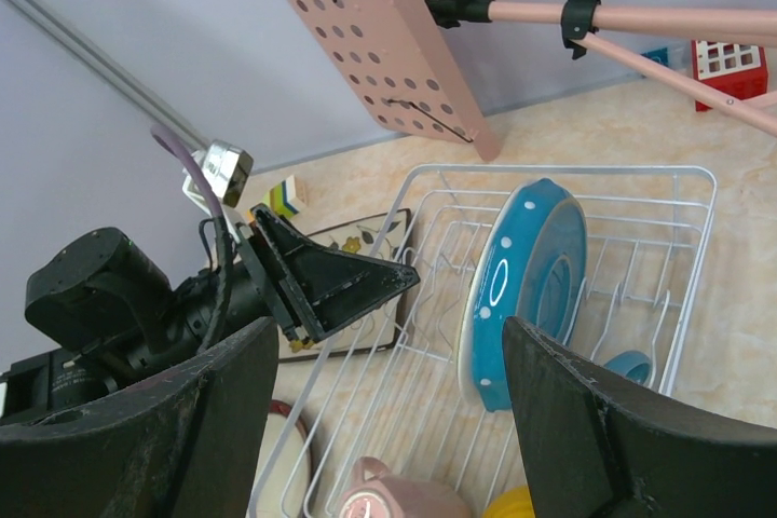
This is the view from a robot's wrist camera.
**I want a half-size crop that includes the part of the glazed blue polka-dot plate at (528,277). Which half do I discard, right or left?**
Left

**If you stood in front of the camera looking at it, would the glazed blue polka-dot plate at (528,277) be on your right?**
No

